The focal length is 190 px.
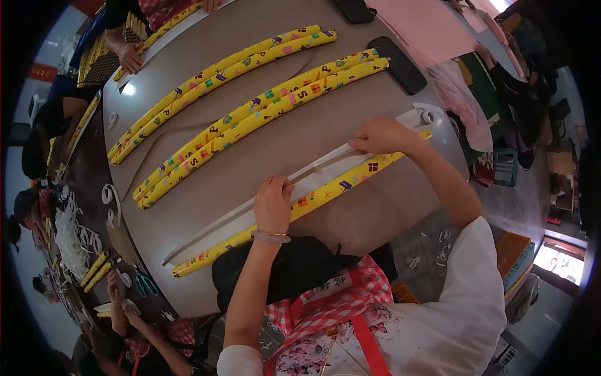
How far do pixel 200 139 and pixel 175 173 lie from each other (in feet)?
0.317

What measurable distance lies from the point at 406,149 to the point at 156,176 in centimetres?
50.9

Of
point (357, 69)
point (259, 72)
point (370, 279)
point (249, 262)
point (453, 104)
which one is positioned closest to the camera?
point (249, 262)

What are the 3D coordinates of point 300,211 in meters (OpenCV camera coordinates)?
(0.000, 0.043, 0.360)

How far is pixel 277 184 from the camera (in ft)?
1.074

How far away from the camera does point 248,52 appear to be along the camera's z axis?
34.0cm

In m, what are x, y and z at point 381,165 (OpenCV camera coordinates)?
(0.157, -0.045, 0.345)

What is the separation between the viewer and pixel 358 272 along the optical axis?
44.7 cm

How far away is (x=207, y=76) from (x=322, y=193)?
36.5 cm

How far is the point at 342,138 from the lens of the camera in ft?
1.203

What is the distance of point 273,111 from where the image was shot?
1.145 feet

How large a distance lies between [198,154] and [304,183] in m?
0.231

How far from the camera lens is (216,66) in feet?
1.132

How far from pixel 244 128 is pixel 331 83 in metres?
0.194

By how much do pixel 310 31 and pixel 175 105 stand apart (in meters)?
0.354

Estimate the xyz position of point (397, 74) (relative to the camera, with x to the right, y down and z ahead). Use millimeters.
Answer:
(228, -268, 351)

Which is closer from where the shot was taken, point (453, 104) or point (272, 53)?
point (272, 53)

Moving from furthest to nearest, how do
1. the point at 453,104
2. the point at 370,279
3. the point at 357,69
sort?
1. the point at 453,104
2. the point at 370,279
3. the point at 357,69

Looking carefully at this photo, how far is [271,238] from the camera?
30.0 centimetres

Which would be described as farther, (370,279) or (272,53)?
(370,279)

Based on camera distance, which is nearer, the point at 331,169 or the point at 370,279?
the point at 331,169

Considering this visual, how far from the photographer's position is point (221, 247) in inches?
14.51

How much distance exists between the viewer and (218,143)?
0.354 m
